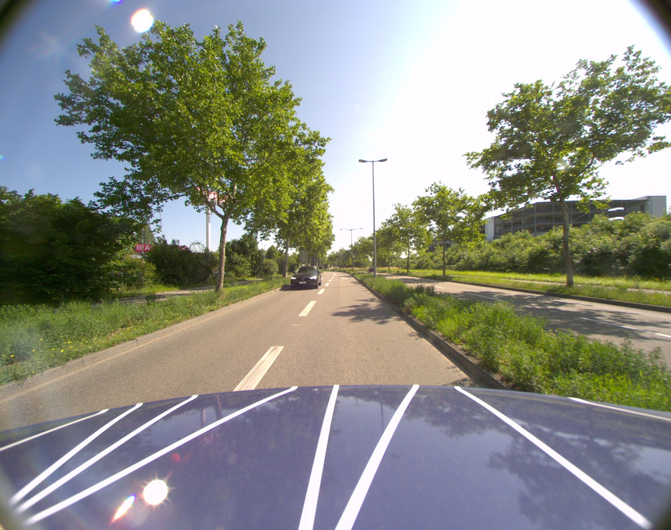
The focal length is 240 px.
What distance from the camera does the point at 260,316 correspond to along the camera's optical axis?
26.9 feet

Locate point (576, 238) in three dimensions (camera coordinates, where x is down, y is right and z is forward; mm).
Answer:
(-3190, 25897, 25473)

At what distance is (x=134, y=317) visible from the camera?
19.9ft

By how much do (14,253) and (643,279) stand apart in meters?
35.1

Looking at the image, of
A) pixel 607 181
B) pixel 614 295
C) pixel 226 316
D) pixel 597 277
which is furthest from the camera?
pixel 597 277

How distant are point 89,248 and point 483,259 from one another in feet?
148

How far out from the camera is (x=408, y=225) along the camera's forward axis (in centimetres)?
3810

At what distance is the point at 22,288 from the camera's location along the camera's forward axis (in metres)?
9.47

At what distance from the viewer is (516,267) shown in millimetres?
31068

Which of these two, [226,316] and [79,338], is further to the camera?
[226,316]

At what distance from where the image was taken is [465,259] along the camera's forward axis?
4195 cm

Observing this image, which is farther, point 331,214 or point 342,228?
point 342,228

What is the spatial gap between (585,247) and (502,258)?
444 inches

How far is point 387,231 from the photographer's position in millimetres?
41975

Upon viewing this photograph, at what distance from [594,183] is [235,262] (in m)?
33.4

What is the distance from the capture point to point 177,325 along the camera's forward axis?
6.37 metres

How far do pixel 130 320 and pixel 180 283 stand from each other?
15239mm

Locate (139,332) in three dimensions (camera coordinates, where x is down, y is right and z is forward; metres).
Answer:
(1.59, -4.78, 5.72)

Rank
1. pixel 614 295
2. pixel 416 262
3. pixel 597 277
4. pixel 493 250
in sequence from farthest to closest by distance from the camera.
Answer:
1. pixel 416 262
2. pixel 493 250
3. pixel 597 277
4. pixel 614 295

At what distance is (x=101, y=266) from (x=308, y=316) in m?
11.3

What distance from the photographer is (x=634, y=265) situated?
17.7 meters

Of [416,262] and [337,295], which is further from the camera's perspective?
[416,262]

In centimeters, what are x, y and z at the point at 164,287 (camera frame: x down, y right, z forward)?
(156, -1347, 1845)
